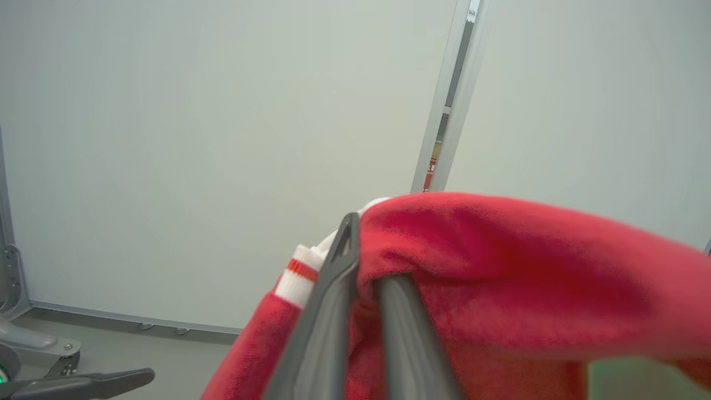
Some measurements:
Tell me which of point (254, 169) and point (315, 15) sits nearer to the lens.
point (315, 15)
Could you tell me how far apart point (279, 232) and point (77, 349) really are in meters? Roughly is fine.
0.52
How far away does point (436, 66) sit from the point where this was shot in meters? Roughly is fine.
0.61
At what distance from the camera does point (79, 241) appear in meters? Roughly is fine.
0.63
Compute the norm of the vector from point (106, 75) to point (315, 15). Give it in meters. Roughly is fine.
0.45
